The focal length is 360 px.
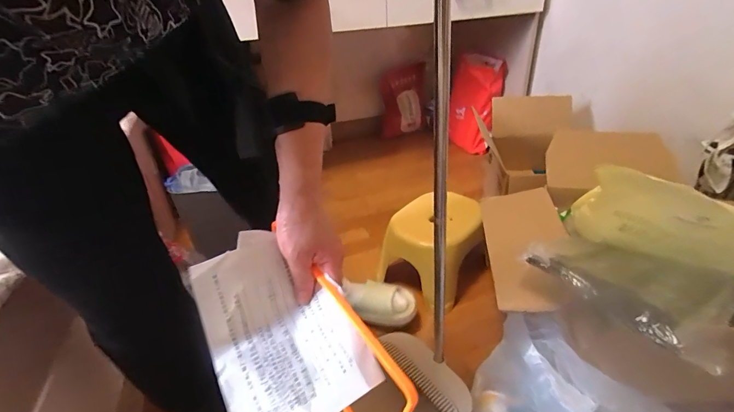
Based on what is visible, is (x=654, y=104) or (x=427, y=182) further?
(x=427, y=182)

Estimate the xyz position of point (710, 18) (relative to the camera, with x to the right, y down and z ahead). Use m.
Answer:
(0.863, -0.473, 0.916)

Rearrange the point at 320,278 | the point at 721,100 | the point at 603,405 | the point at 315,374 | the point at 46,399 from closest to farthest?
the point at 315,374 → the point at 320,278 → the point at 46,399 → the point at 603,405 → the point at 721,100

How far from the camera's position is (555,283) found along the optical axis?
1.909ft

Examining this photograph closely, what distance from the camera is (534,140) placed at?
4.411 feet

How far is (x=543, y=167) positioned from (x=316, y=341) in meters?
1.157

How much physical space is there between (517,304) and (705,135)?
0.698m

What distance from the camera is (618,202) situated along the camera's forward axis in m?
0.577

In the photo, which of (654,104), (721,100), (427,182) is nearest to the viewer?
(721,100)

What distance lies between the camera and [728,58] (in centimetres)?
84.9

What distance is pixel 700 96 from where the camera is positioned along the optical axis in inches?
35.32

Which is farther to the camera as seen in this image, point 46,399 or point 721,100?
point 721,100

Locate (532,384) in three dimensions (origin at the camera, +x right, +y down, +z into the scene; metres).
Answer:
(0.284, 0.307, 0.625)

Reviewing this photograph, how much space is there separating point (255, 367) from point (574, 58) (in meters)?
1.518

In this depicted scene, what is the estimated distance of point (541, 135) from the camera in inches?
52.27

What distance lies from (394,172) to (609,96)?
0.928m

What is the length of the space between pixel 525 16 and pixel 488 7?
10.26 inches

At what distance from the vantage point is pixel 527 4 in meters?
1.341

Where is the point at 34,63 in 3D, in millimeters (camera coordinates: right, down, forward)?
(-174, -75, 190)

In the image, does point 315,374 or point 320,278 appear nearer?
point 315,374

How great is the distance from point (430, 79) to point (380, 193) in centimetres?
63.1

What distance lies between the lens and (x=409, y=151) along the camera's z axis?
1804mm

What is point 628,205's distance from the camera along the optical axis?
573 mm
